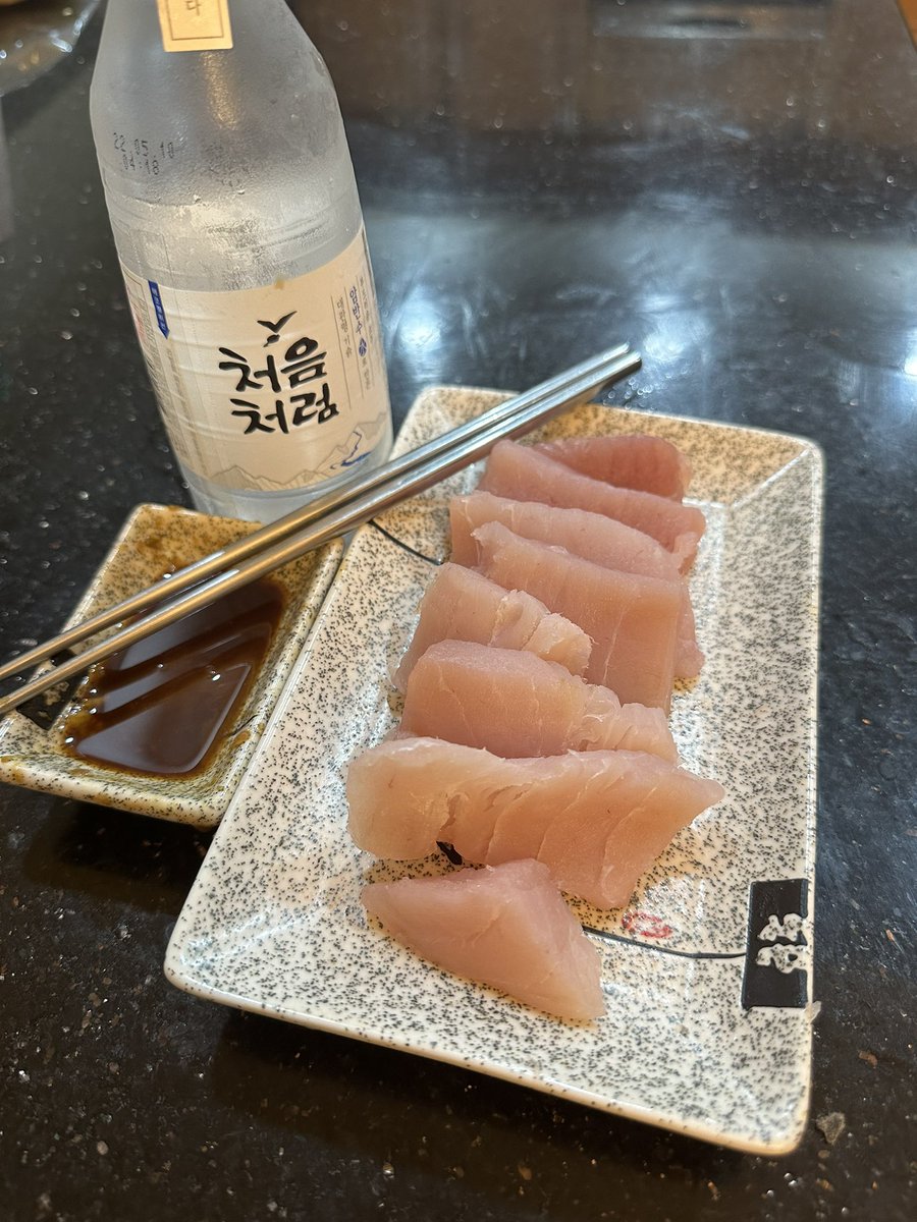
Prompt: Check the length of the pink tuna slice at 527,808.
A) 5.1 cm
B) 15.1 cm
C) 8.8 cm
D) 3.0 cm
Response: C

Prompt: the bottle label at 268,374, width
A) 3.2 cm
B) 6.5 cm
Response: B

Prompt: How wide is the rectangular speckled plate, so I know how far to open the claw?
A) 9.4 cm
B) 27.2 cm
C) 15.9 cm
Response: C

